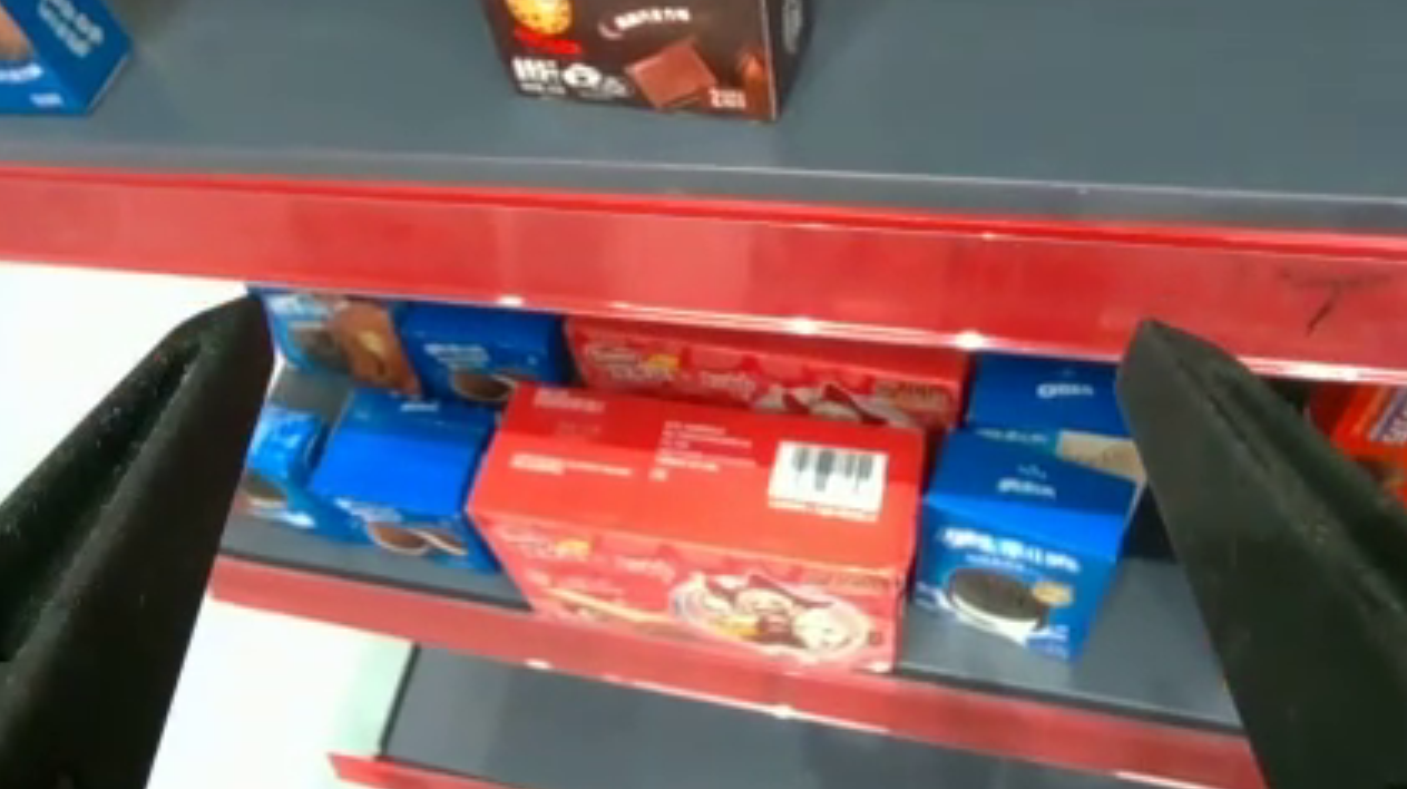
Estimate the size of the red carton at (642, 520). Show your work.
Real size ≈ 23.7 cm
Opposite edges: (473, 500), (911, 554)
Apparent size = sqrt((911 - 473)^2 + (554 - 500)^2) = 441 px
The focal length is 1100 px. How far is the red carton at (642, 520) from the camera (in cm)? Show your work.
Distance from the camera = focal length * real size / apparent size = 1100 * 23.7 / 441 = 59.1 cm
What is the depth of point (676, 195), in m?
0.330
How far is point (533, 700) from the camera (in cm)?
113.9
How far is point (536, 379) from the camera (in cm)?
74.6
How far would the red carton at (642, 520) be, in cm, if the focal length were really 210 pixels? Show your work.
Distance from the camera = focal length * real size / apparent size = 210 * 23.7 / 441 = 11.3 cm
